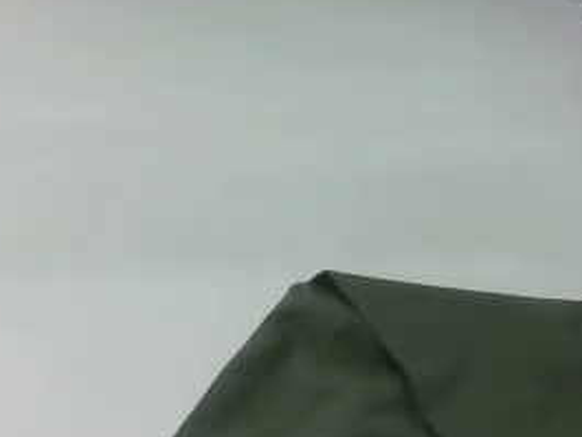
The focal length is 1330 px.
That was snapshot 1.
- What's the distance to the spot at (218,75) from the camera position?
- 24.1 inches
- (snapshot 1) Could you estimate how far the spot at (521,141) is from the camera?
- 22.0 inches
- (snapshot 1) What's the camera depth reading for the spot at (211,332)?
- 18.4 inches
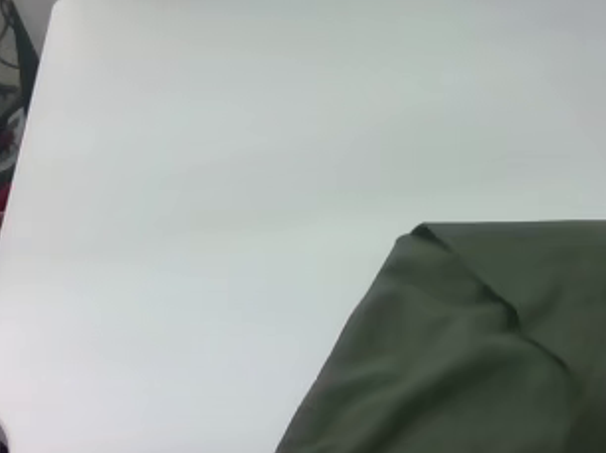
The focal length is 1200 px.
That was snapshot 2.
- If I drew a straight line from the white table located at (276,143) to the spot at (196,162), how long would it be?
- 1.6 inches
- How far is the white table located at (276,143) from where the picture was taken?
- 22.9 inches
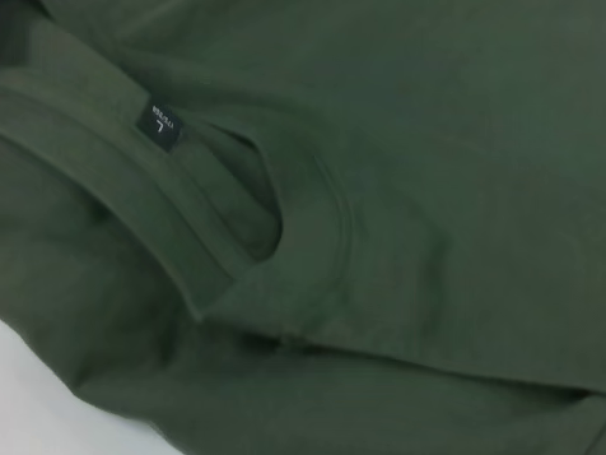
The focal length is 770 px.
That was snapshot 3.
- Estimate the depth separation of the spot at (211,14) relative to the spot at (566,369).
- 4.8 inches
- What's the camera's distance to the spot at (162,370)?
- 10.1 inches
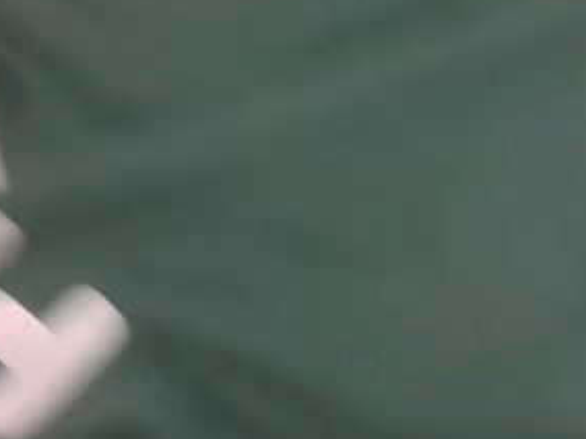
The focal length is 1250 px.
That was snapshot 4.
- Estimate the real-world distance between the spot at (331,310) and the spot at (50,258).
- 2.7 inches
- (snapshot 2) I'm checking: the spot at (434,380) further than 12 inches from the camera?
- Yes
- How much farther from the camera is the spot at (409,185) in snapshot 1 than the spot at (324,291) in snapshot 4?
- 9.0 inches
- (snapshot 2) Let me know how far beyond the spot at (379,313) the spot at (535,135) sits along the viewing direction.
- 3.3 inches
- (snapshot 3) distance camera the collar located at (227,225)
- 11.1 inches
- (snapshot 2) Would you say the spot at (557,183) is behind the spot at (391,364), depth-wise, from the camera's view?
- Yes
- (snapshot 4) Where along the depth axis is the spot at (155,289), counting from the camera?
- 11.9 inches
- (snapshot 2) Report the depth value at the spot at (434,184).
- 20.7 inches
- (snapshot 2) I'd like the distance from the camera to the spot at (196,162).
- 22.8 inches
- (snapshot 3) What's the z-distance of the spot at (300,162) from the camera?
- 11.9 inches
